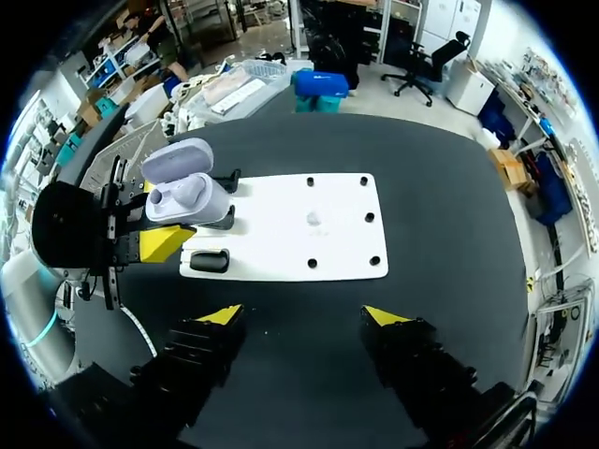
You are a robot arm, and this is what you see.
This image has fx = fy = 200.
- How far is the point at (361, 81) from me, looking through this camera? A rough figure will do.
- 166 centimeters
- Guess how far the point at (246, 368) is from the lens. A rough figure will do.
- 21 centimeters
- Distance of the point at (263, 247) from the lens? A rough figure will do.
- 26 centimeters
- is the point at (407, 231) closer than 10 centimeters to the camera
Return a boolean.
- false
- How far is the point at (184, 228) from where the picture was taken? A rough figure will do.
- 10 centimeters
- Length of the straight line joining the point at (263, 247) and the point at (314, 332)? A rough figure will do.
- 13 centimeters
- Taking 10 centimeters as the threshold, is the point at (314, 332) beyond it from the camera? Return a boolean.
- true
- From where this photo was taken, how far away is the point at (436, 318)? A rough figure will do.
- 22 centimeters
